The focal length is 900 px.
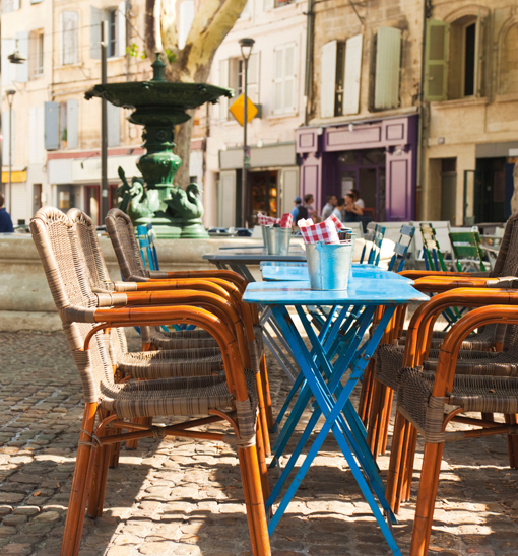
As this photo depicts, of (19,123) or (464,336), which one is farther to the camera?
(19,123)

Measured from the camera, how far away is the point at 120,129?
3244 cm

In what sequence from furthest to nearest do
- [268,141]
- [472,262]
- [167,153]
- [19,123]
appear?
[19,123]
[268,141]
[472,262]
[167,153]

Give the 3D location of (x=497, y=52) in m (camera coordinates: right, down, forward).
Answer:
(5.28, -5.01, 19.87)

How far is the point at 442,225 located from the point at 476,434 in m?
13.2

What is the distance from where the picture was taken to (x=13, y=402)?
4981 millimetres

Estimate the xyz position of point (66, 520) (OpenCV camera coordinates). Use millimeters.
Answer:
(-589, 744, 2750)

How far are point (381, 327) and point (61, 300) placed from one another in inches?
39.4

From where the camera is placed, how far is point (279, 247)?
523cm

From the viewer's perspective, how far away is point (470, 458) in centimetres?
395

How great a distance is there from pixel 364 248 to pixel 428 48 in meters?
16.3

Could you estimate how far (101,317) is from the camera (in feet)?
8.97

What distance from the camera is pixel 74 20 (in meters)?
34.3

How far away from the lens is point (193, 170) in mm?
29213

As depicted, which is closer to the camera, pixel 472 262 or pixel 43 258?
pixel 43 258

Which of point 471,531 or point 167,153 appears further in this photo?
point 167,153

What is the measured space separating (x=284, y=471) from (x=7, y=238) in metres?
5.60

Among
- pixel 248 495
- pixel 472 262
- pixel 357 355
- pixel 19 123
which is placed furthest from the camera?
pixel 19 123

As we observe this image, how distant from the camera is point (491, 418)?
3971 millimetres

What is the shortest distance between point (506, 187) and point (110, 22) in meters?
18.8

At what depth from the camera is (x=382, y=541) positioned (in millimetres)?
2929

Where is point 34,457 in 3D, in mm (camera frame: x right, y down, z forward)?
(-972, 774, 3877)

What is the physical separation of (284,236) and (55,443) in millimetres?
1853
